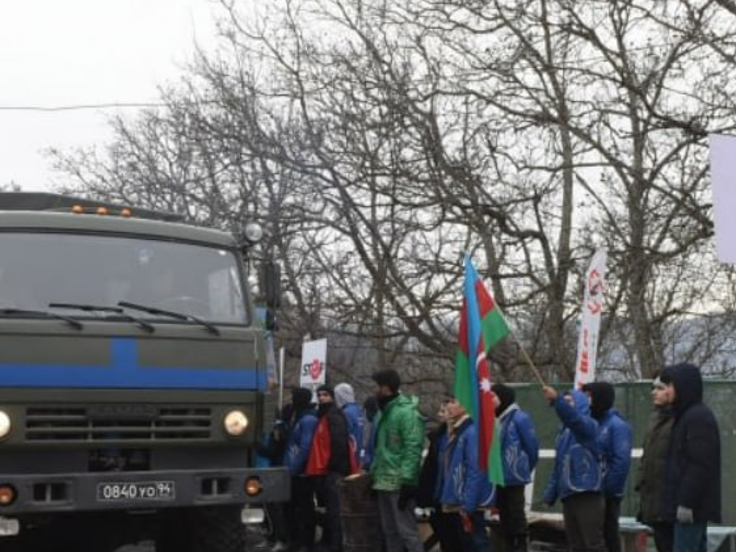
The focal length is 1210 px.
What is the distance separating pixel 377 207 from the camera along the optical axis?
717 inches

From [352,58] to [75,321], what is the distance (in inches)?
438

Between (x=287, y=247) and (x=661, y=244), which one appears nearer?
(x=661, y=244)

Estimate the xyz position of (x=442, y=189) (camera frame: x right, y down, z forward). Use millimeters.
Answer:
(1045, -1221, 17329)

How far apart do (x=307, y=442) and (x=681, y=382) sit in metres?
4.70

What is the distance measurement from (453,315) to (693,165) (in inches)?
181

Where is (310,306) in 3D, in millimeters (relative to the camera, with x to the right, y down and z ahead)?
(-970, 505, 20232)

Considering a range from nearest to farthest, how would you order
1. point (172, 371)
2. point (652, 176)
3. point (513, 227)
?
point (172, 371) < point (652, 176) < point (513, 227)

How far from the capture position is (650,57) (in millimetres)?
15849

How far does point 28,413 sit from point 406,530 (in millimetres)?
3522

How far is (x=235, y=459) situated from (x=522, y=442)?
2.48m

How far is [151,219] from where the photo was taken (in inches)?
361

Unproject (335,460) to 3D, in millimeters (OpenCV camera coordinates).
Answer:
(-312, 1749, 11424)

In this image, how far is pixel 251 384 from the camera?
8.36 metres

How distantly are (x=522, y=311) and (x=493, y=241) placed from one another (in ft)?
3.81

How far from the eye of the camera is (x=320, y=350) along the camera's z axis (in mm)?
13724

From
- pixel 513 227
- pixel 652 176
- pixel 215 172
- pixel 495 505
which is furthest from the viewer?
pixel 215 172

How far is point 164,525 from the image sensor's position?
30.0ft

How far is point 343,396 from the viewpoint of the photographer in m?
11.7

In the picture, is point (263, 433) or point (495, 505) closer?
point (263, 433)

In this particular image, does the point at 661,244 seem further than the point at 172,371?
Yes

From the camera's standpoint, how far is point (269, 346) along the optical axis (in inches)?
343

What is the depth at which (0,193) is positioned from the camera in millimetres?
9515
